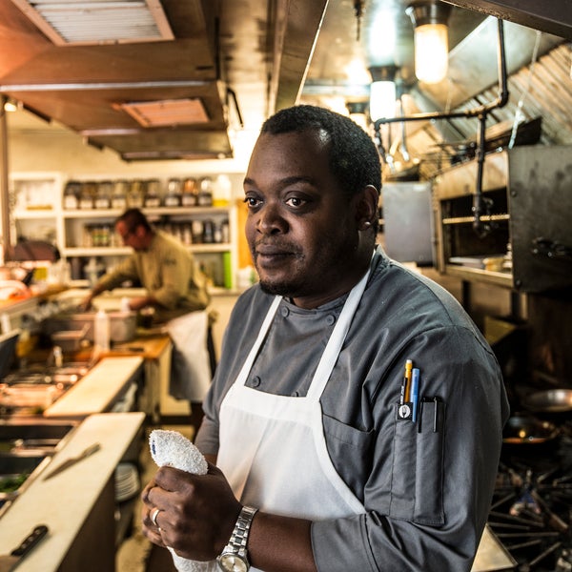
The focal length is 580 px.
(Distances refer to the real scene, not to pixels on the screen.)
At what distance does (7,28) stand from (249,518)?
176 cm

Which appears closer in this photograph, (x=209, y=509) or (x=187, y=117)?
(x=209, y=509)

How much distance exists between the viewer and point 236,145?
22.5ft

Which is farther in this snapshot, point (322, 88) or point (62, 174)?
point (62, 174)

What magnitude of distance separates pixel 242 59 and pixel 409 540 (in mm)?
3283

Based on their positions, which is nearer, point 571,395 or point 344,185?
point 344,185

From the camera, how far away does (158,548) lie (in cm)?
375

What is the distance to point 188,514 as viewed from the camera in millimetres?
1095

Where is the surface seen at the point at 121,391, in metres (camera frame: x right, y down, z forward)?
(-0.97, 0.62, 3.42)

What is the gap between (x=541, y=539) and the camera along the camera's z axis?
177cm

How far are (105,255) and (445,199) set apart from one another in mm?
4784

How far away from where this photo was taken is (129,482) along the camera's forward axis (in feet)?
11.5

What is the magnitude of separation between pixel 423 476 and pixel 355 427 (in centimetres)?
19

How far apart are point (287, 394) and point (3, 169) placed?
11.5 ft

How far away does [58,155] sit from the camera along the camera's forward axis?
7105mm

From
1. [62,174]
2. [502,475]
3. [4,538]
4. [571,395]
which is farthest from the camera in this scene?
[62,174]

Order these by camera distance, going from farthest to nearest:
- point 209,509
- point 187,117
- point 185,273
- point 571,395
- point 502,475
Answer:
point 185,273
point 187,117
point 571,395
point 502,475
point 209,509

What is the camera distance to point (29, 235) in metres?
7.06

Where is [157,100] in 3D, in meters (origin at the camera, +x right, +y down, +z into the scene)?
(-0.65, -0.94, 2.95)

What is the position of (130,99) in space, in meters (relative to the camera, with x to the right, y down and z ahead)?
(-0.78, -0.94, 2.91)

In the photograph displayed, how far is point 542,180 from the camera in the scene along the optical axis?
7.61 feet

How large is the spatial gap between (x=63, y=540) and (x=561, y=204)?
7.14 feet

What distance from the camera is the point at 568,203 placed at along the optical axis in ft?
7.68
